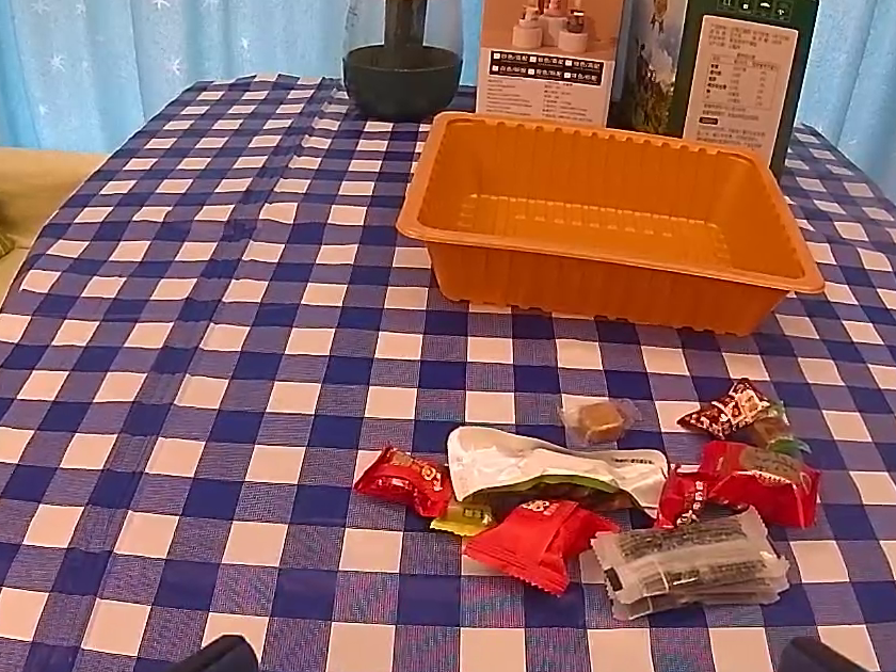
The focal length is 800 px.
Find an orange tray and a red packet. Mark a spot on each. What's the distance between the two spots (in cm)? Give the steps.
Orange tray: at (543, 216), depth ≈ 63.1 cm
Red packet: at (408, 480), depth ≈ 38.5 cm
Gap in the image plane ≈ 21.8 cm
Depth gap = 63.1 - 38.5 = 24.6 cm
Total distance = sqrt(gap in the image plane^2 + depth gap^2) = sqrt(21.8^2 + 24.6^2) = 32.9 cm
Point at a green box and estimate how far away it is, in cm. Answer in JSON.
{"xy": [715, 42], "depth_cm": 62.9}
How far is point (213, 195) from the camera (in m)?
0.62
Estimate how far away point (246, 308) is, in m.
0.51
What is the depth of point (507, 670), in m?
0.33
